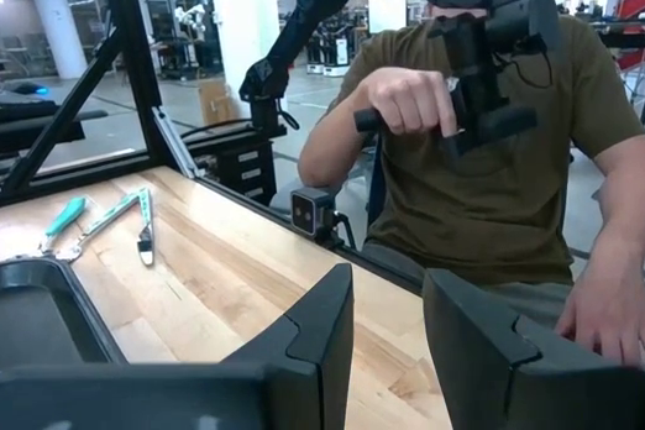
Q1. From where this photo was taken, how far away is the black tray at (29, 323) in m? Leave out the unit.
A1. 0.341

Q2. The gripper should point straight at the black tray at (29, 323). How far must it move in each in-plane direction in m? Leave out the unit. Count right and up as positive.
A2. [-0.289, -0.152]

